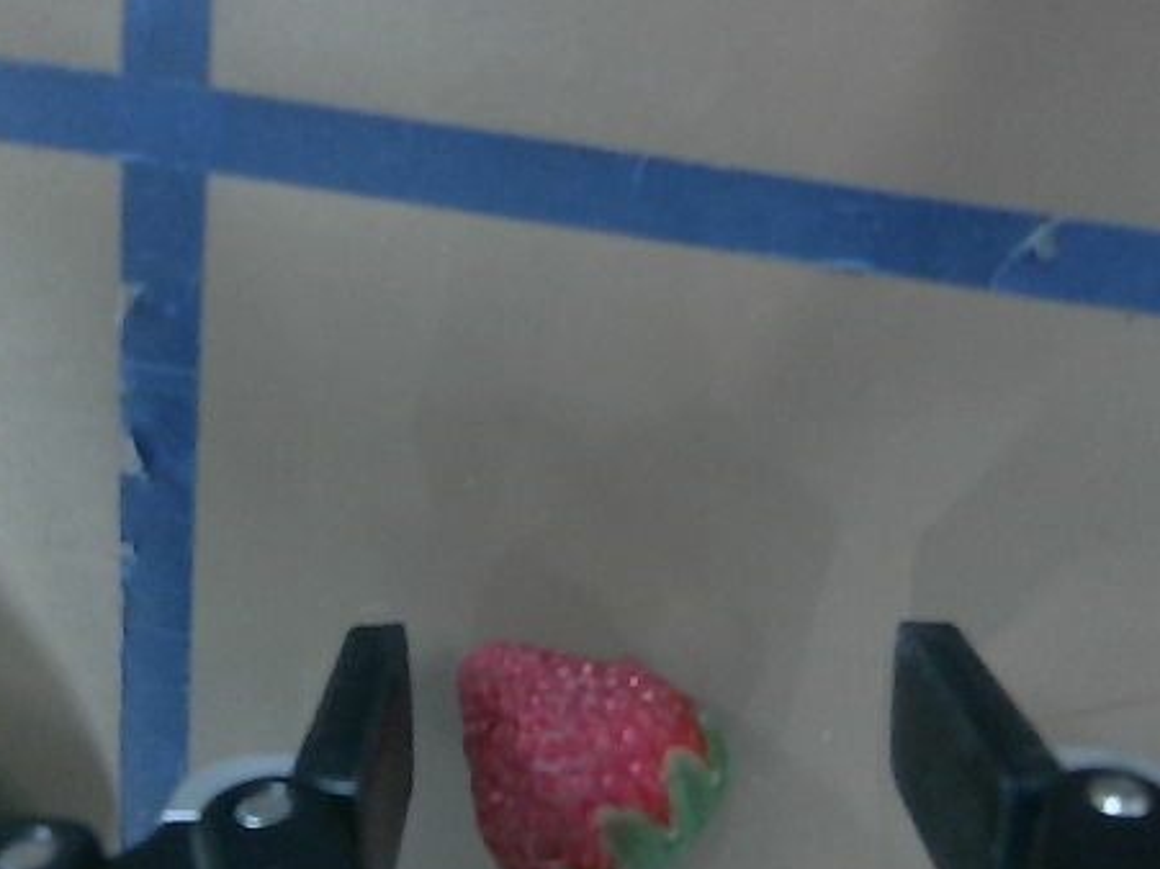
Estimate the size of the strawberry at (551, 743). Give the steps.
True size ~ 3.6 cm
Opposite edges: (464, 661), (672, 857)
Size in the image = sqrt((672 - 464)**2 + (857 - 661)**2) = 286 px
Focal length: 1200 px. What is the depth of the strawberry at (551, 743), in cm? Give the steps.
Depth = focal length * true size / size in the image = 1200 * 3.6 / 286 = 15.1 cm
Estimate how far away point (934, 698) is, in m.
0.136
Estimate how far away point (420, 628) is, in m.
0.161
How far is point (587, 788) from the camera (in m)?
0.150
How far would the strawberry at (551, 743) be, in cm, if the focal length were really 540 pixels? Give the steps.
Depth = focal length * true size / size in the image = 540 * 3.6 / 286 = 6.8 cm
